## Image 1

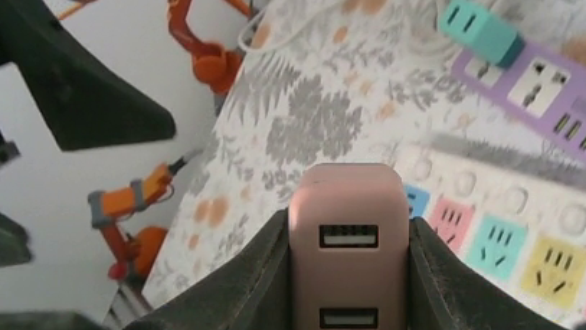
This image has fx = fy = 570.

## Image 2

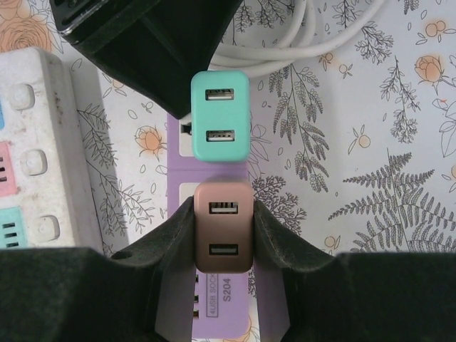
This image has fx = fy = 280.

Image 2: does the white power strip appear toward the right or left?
left
